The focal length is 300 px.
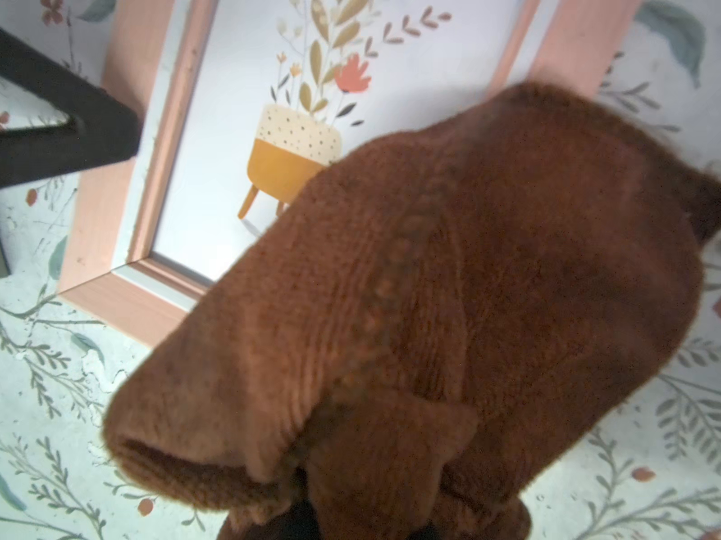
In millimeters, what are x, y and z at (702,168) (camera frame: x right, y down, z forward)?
(103, -28, 92)

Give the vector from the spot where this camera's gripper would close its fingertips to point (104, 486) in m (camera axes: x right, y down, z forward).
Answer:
(-0.129, 0.053, 0.057)

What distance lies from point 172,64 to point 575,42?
0.14 meters

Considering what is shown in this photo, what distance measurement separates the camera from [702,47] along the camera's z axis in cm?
8.8

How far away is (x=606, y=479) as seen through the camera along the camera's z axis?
109 mm

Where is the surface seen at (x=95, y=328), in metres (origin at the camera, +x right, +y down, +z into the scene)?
(-0.125, 0.026, 0.141)

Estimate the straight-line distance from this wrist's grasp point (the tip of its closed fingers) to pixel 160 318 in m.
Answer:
0.09

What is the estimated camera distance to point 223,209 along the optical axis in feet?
0.39

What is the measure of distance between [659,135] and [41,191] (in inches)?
9.54

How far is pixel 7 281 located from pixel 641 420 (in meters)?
0.28

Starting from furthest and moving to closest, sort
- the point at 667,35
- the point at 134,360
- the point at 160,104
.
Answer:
the point at 134,360
the point at 160,104
the point at 667,35

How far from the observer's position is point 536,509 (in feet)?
0.38

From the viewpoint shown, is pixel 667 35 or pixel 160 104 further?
pixel 160 104

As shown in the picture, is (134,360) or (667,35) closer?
(667,35)

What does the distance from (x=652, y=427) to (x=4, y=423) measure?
0.30 meters

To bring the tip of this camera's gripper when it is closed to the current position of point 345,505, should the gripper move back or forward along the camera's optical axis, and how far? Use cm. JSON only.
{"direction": "back", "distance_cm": 4.0}

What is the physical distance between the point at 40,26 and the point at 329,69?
0.13m

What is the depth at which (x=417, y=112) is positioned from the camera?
10.2 centimetres

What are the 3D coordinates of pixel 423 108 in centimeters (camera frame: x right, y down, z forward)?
(2.1, -5.1, 10.2)

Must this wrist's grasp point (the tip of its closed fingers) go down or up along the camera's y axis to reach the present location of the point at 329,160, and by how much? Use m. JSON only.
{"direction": "up", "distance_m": 0.086}

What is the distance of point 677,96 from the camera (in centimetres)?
9.0

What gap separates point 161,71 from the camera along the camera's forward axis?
0.11 m

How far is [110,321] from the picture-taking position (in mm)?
126

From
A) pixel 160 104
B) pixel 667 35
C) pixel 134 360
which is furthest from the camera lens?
pixel 134 360

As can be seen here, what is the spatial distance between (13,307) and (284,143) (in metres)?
0.16

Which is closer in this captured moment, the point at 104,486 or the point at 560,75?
the point at 560,75

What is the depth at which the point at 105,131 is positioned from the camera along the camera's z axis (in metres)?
0.09
